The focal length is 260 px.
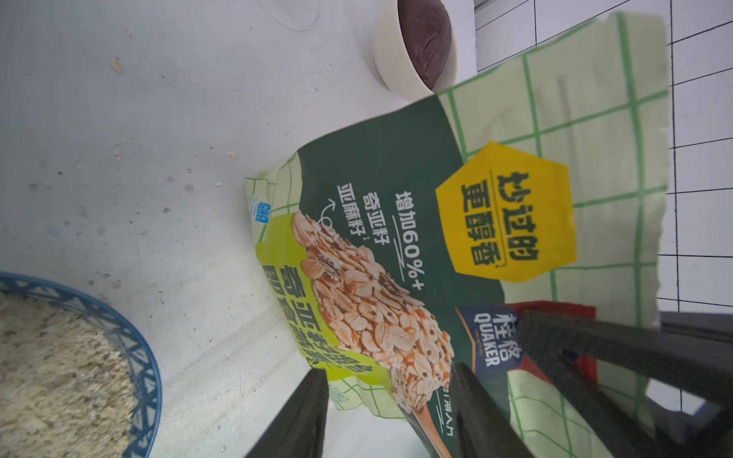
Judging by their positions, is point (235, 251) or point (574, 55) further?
point (235, 251)

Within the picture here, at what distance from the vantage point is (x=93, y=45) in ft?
0.47

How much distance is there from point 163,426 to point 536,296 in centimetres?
21.6

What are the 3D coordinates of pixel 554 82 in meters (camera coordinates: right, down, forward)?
(0.051, -0.037, 0.068)

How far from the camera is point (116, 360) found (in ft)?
0.39

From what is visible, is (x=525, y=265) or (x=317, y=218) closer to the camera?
(x=525, y=265)

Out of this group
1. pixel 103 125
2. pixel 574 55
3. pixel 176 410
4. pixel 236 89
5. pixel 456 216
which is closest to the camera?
pixel 574 55

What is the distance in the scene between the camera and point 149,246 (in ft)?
0.52

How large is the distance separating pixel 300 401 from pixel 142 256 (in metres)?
0.14

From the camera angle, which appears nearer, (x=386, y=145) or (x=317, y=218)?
(x=386, y=145)

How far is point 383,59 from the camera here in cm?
25.8

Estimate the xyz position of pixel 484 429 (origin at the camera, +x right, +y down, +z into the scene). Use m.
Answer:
(0.029, 0.047, 0.063)

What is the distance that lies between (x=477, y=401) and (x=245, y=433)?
0.640 feet

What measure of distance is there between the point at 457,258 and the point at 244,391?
0.617ft

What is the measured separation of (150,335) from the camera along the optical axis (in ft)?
0.51

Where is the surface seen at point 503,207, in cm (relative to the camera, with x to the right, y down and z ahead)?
(4.4, -0.6, 8.2)

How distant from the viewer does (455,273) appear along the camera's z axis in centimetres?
9.5

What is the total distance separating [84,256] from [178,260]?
4.0cm

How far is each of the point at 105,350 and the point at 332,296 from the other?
0.10 meters

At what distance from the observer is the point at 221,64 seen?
7.26 inches

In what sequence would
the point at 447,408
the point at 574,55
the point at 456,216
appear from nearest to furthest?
the point at 574,55 < the point at 456,216 < the point at 447,408

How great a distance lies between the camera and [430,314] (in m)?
0.10

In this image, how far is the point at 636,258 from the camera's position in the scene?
2.75 inches
